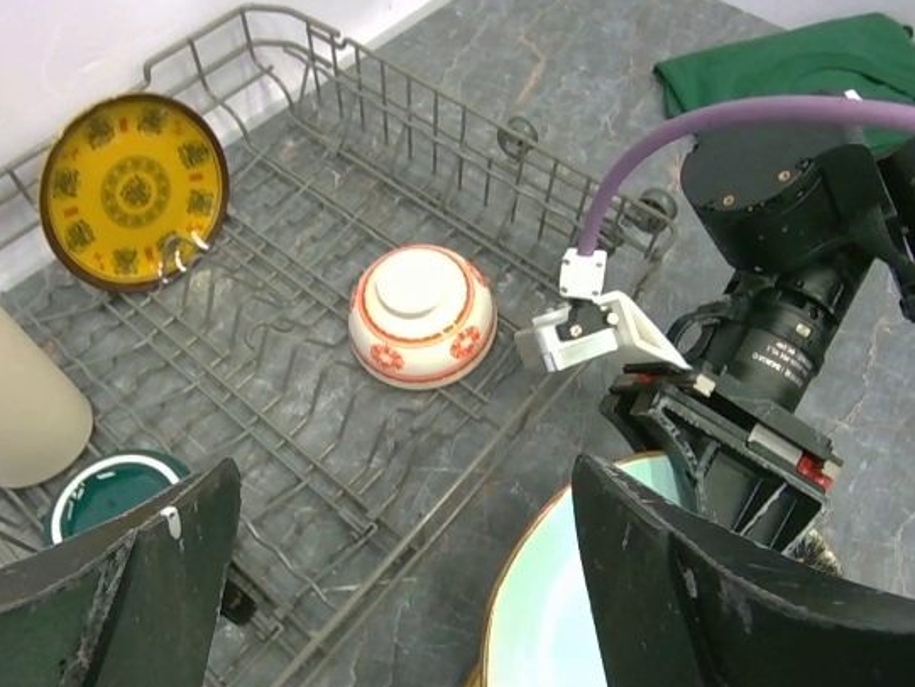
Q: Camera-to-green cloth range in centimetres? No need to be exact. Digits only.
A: 65
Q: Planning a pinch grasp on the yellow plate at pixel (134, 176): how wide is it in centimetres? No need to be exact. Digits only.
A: 15
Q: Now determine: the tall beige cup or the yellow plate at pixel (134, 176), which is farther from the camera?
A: yellow plate
